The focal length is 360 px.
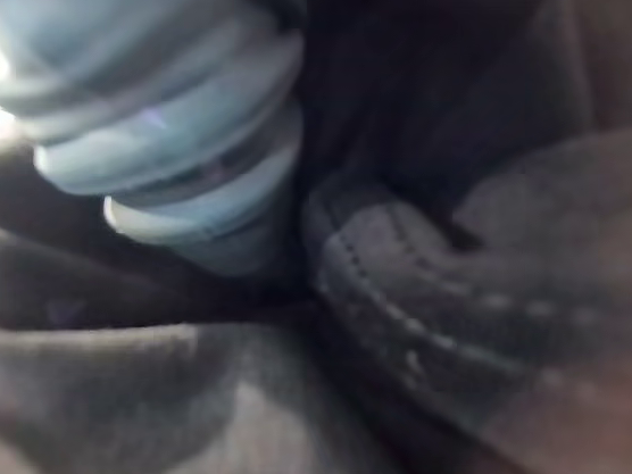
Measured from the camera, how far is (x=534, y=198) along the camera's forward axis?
71 mm

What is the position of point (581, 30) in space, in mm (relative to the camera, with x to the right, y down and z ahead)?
(51, -40, 74)

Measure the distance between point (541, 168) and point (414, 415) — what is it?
0.172ft

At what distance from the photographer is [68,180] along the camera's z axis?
0.058 m

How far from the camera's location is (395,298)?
64 mm

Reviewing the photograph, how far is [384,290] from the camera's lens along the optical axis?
65mm

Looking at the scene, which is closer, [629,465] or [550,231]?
[629,465]

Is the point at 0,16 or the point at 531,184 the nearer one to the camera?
the point at 0,16

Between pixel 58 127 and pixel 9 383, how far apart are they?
0.043 m

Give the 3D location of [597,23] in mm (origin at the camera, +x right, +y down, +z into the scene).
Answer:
(54, -41, 73)

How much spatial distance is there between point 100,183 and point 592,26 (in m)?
0.096

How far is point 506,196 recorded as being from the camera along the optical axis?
0.074 meters

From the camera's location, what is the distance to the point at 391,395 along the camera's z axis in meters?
0.062

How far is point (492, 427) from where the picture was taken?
0.051 meters

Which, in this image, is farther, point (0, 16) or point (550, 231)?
point (550, 231)

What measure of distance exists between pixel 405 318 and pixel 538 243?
0.082ft

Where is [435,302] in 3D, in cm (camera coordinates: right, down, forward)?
(2.0, 1.1, 6.1)

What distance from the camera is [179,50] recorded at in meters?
0.049

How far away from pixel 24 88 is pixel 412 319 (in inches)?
2.73

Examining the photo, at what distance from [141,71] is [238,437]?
57 mm

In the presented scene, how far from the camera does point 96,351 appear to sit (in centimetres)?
6.0
